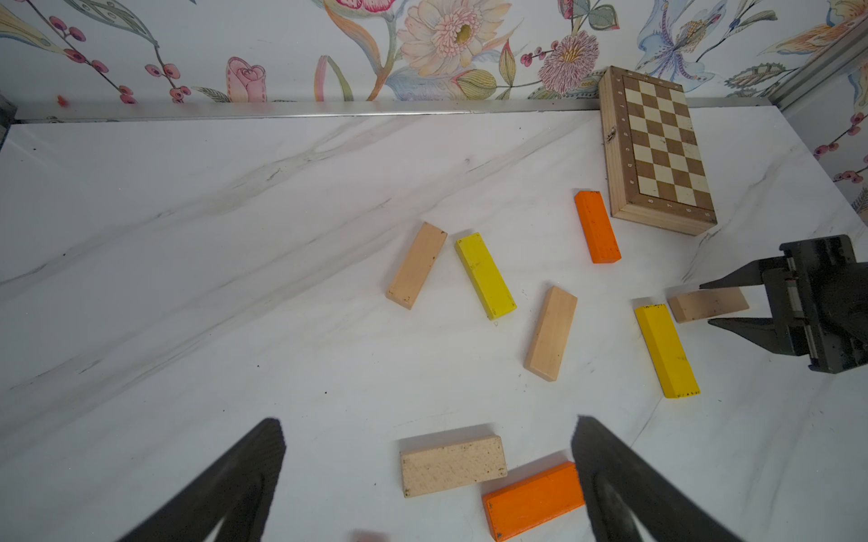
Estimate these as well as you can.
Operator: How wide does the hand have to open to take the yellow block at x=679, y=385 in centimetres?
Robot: Just about 3.6 cm.
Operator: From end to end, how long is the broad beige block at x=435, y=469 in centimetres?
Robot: It's about 8.7 cm long.
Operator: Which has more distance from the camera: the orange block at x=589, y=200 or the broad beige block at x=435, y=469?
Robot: The orange block, it's more distant.
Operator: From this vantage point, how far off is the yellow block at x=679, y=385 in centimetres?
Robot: 30.6 cm, roughly.
